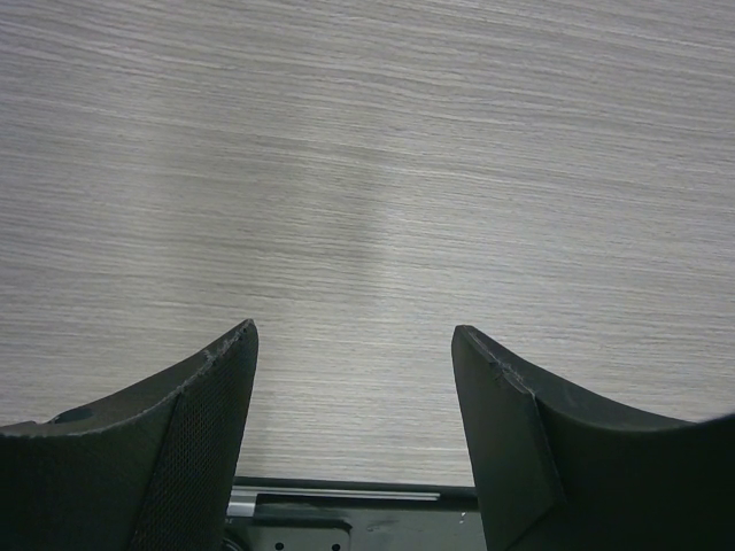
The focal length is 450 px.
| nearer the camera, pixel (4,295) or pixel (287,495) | Pixel (4,295) |
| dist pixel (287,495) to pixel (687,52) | 41.2 cm |
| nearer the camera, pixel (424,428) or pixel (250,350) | Pixel (250,350) |
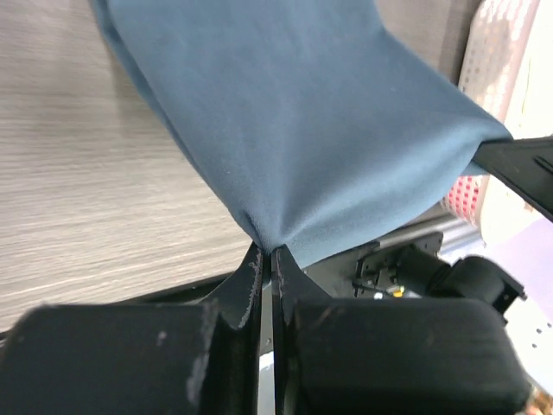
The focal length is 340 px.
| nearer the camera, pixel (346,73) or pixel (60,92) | Pixel (60,92) |
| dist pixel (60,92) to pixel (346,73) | 20.3 cm |
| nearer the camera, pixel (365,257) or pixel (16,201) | Pixel (16,201) |
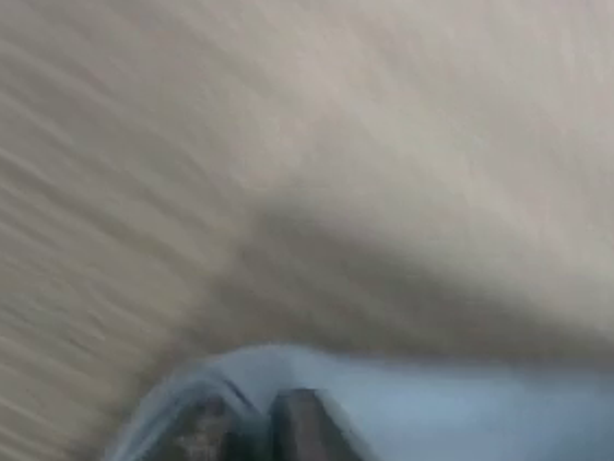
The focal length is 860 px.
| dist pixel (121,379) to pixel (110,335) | 1.3 cm |
